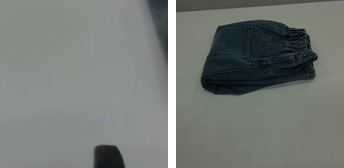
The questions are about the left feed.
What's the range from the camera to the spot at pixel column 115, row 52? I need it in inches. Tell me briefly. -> 22.6 in or so.
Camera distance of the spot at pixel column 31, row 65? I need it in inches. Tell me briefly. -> Estimated at 21.8 in.
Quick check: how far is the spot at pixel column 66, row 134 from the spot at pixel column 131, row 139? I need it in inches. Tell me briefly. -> It's about 3.2 in.
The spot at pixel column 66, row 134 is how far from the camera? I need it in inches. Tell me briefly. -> Its depth is about 19.4 in.
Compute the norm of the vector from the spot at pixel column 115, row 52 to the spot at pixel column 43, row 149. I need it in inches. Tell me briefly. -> ~7.3 in
